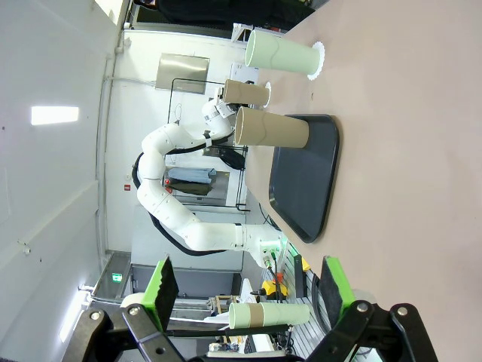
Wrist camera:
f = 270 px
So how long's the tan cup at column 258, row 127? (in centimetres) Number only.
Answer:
16.7
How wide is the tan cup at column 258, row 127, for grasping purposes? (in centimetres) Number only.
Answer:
7.0
